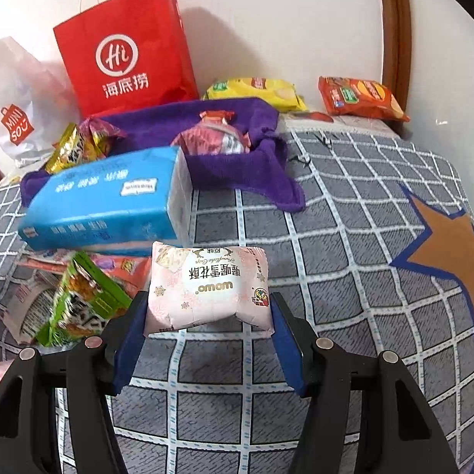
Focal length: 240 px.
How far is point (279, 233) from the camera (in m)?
0.189
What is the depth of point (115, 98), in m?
0.369
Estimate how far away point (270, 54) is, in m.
0.380
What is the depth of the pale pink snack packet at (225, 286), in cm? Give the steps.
Real size ≈ 5.5 cm
Opposite edges: (150, 288), (267, 286)
Size in the image = √((267 - 150)² + (288 - 286)²) = 117 px
Distance from the camera = focal length × real size / size in the image = 240 × 5.5 / 117 = 11.3 cm
